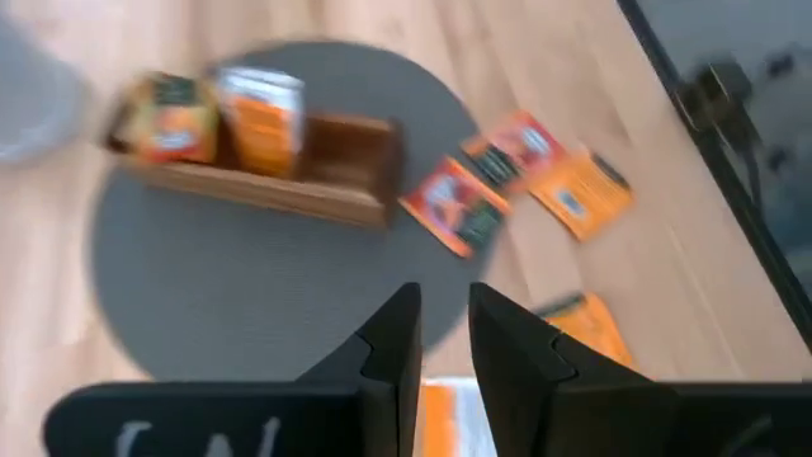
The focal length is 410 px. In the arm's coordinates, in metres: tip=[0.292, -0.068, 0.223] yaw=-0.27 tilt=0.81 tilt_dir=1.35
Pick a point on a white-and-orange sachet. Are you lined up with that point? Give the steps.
White-and-orange sachet: pixel (447, 409)
Spot straight below the gripper: (439, 389)
Gap right in the image ≈ 0.005 m
Gap up in the image ≈ -0.014 m
Image right, in the arm's axes = (cos(yaw), sin(yaw)) = (cos(-0.27), sin(-0.27)) = (0.964, -0.267)
Image up, in the arm's axes = (-sin(yaw), cos(yaw)) = (0.267, 0.964)
Move = gap right * image right + gap up * image up = 0.005 * (0.964, -0.267) + (-0.014) * (0.267, 0.964) = (0.001, -0.015) m
Target = tip + move = (0.292, -0.068) + (0.001, -0.015) = (0.293, -0.083) m
Distance to move = sqrt(0.001^2 + (-0.015)^2) = 0.015 m
Lined up (within 0.02 m)? 0.015 < 0.02, so yes
